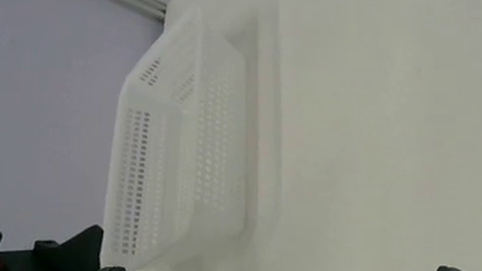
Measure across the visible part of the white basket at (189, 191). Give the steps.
Physical span ≈ 34.5 cm
Opposite edges: (170, 261), (194, 11)
Apparent span = √((194 − 170)² + (261 − 11)²) = 251 px
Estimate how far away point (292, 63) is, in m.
0.69
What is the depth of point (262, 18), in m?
0.79
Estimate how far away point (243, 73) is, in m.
0.76
